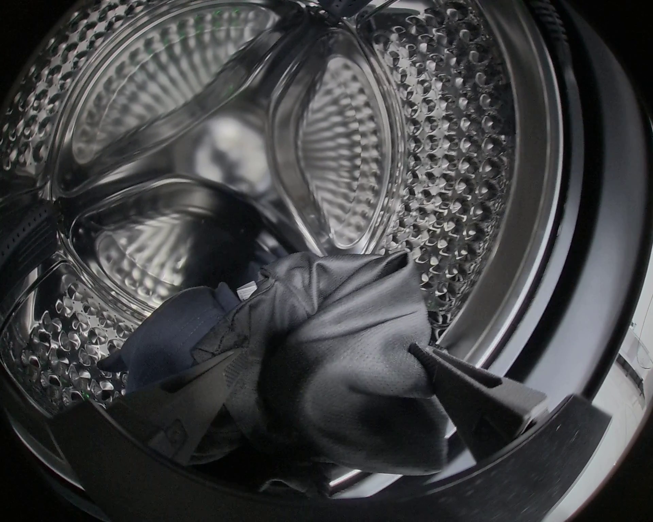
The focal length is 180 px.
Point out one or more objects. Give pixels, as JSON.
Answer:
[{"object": "dark grey garment", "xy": [353, 407]}]

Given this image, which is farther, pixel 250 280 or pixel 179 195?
pixel 250 280

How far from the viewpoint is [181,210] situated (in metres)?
0.156

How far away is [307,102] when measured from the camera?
0.523 feet

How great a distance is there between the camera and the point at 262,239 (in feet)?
0.719

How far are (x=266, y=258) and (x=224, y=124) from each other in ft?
0.554

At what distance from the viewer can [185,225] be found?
0.556ft

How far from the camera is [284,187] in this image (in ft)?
0.622

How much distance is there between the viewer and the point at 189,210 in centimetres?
16.0

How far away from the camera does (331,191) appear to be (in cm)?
24.8

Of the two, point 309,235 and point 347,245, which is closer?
point 309,235

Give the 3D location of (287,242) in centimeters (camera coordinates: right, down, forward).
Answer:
(-5.2, -2.3, 22.9)

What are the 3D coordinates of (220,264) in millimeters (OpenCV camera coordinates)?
(-148, 7, 224)

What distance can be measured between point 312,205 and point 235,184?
98 mm

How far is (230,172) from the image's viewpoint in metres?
0.157

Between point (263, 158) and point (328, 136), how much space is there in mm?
101

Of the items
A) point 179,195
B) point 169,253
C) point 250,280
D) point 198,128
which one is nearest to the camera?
point 198,128

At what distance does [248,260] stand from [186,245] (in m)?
0.085
